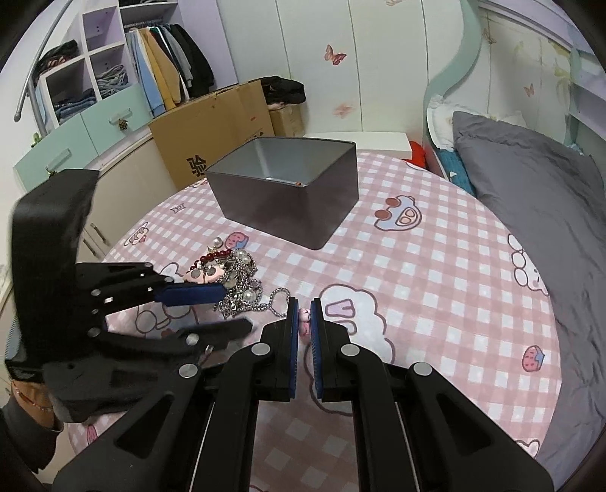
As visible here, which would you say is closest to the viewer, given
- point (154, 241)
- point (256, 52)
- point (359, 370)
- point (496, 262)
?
point (359, 370)

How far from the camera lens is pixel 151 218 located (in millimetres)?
323

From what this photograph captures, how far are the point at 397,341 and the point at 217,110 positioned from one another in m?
0.830

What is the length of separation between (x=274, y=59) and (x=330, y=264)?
1396 mm

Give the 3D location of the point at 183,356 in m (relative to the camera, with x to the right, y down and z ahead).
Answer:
(-0.063, 0.058, 0.102)

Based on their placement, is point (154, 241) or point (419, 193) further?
point (154, 241)

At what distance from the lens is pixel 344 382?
6.8 cm

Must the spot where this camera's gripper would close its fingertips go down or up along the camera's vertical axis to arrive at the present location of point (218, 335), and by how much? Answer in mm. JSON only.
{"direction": "down", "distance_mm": 19}

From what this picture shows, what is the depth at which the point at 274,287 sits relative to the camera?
19.2cm

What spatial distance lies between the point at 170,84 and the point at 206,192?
3.337 feet

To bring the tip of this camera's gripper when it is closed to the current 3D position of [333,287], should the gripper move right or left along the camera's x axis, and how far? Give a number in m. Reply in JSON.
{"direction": "right", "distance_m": 0.023}

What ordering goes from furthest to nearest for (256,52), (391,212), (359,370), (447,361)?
(256,52), (391,212), (447,361), (359,370)

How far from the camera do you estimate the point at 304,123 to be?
1321 mm

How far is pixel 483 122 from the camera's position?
73.5 cm

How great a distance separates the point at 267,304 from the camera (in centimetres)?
18.1

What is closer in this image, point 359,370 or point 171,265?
point 359,370

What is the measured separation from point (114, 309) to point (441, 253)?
0.263 metres

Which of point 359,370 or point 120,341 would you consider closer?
point 359,370

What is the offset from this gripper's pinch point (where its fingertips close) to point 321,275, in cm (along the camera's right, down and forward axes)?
(1.4, -1.2, 6.2)

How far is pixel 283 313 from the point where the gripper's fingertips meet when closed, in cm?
4.7

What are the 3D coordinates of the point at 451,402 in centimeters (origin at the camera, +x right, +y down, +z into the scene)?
(4.5, 4.7, 4.8)

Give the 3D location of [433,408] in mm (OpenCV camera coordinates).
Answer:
(38, 46, 47)

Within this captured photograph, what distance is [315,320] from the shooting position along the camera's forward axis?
101mm

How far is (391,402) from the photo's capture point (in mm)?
52

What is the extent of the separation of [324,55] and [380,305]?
4.456 feet

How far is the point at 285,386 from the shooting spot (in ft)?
0.216

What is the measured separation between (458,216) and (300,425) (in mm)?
241
